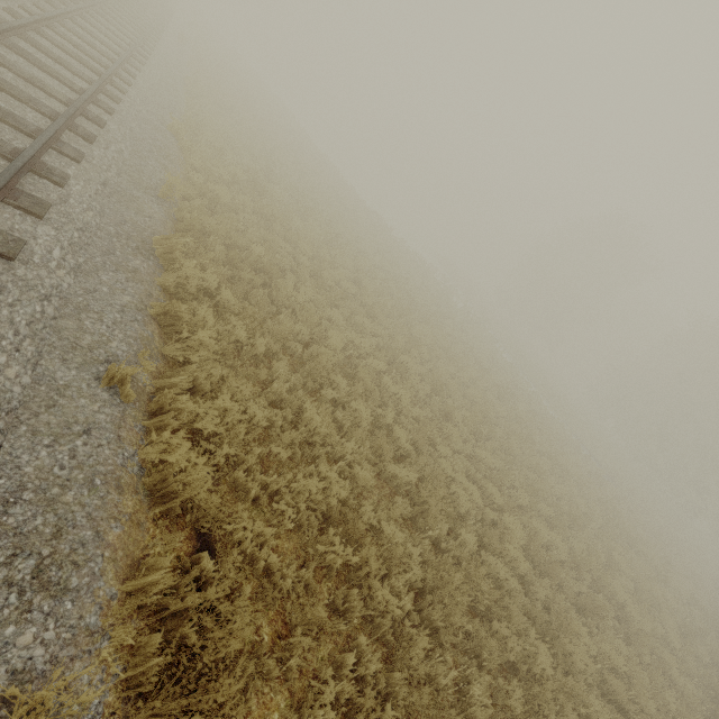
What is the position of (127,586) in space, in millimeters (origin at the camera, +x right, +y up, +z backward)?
(-2015, -1976, -3123)

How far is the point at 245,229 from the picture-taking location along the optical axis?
1055 cm

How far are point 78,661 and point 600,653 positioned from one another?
10260mm

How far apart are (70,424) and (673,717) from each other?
45.2ft

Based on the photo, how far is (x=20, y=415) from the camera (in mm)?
3285

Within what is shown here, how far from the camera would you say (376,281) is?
16.0 metres

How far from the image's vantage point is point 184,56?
20125 mm

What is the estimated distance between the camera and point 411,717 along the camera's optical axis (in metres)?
4.21

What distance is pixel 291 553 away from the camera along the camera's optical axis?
4.84 m

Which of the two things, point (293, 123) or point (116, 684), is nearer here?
point (116, 684)

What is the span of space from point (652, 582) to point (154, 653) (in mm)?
17781

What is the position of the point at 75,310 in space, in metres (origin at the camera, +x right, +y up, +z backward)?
(-3.48, 0.60, -4.41)

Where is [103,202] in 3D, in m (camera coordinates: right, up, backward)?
(-4.39, 2.69, -6.18)

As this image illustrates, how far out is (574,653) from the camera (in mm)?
7055

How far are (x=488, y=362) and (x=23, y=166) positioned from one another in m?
21.1

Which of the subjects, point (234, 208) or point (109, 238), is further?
point (234, 208)

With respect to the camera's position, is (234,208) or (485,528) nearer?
(485,528)

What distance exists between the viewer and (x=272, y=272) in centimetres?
913

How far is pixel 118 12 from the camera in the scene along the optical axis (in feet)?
51.2

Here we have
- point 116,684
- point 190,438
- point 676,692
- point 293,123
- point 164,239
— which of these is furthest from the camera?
point 293,123

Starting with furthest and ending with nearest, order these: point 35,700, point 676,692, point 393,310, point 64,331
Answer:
point 393,310, point 676,692, point 64,331, point 35,700
